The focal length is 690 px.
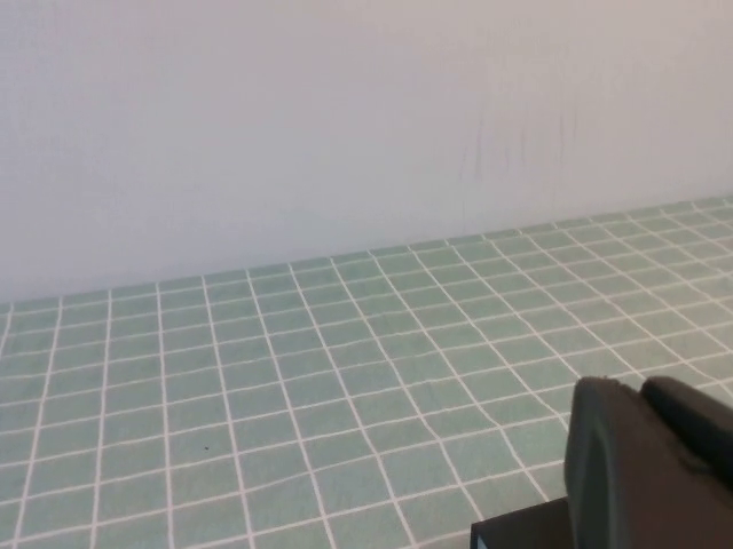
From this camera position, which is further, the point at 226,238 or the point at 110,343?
the point at 226,238

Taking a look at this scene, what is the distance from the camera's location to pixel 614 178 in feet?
2.868

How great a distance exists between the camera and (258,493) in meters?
0.477

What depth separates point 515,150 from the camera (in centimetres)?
81.4

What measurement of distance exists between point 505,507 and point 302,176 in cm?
43.0

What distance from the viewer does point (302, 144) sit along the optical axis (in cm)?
73.5

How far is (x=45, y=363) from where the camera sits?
0.641m

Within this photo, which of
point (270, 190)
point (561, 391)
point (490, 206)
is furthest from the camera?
point (490, 206)

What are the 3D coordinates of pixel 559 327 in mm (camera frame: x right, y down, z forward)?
(185, 40, 650)

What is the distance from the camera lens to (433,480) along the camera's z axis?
0.479 metres

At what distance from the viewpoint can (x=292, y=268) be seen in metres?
0.792

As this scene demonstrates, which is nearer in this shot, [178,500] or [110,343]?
[178,500]

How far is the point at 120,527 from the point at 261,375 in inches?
7.19

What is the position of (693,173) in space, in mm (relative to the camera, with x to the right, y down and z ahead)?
(428, -145, 903)

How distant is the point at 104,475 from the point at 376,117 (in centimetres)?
44.7

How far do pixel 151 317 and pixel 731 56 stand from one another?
737mm

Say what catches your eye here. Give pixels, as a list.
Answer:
- case [515, 535]

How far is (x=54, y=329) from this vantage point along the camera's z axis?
694 mm
